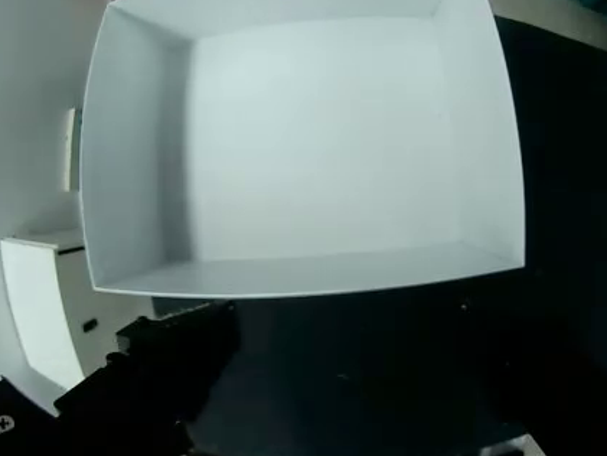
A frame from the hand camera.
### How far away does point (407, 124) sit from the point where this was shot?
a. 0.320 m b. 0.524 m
a

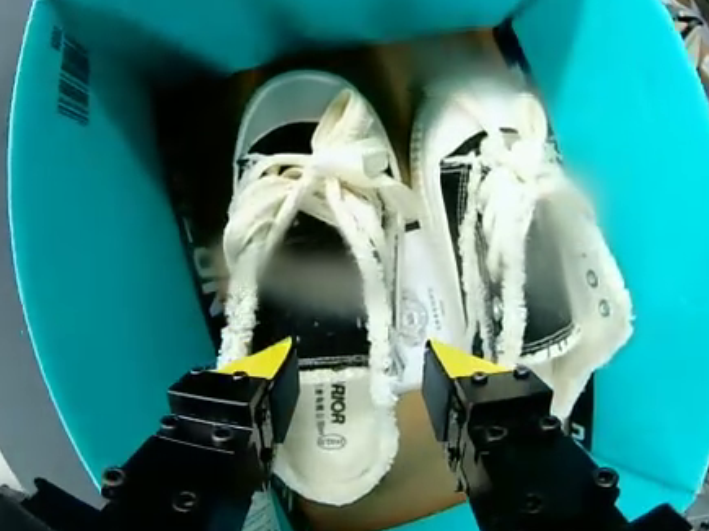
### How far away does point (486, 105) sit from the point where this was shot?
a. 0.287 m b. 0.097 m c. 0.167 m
c

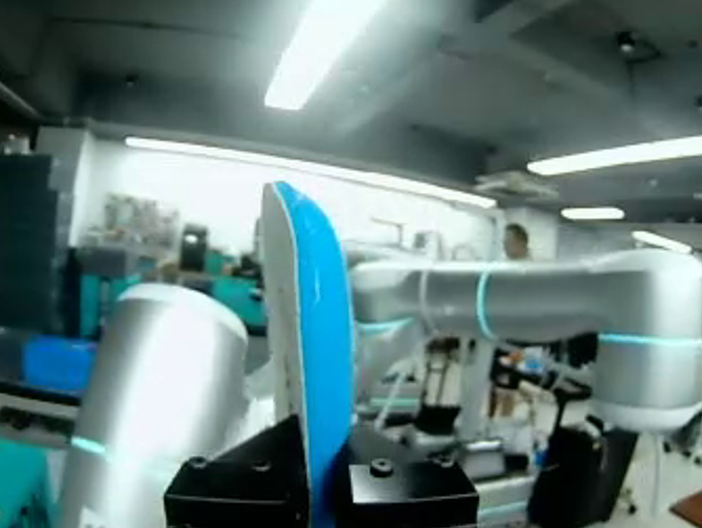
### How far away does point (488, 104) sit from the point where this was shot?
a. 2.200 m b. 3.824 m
b

